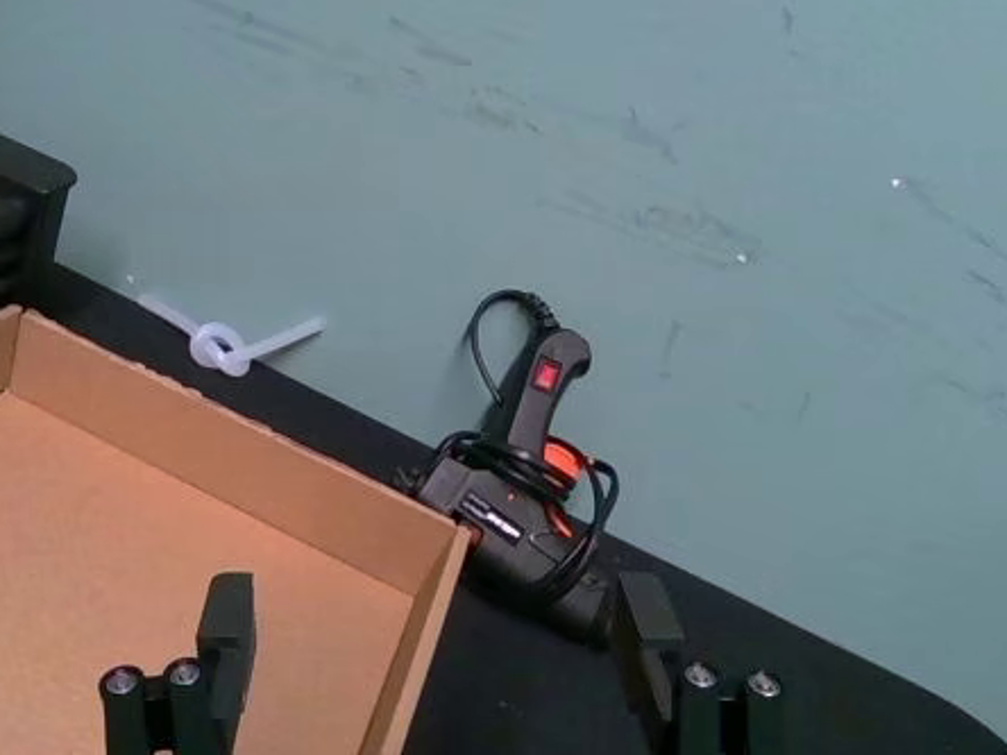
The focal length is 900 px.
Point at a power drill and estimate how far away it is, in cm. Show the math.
Position in the image: (502, 479)
Endpoints: (507, 598), (528, 293)
Size in the image = √((528 − 507)² + (598 − 293)²) = 306 px
Actual size ≈ 13.3 cm
Distance from the camera = focal length × actual size / size in the image = 900 × 13.3 / 306 = 39.1 cm
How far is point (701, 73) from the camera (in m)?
0.349
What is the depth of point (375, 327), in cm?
43.3
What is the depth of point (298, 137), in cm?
41.2
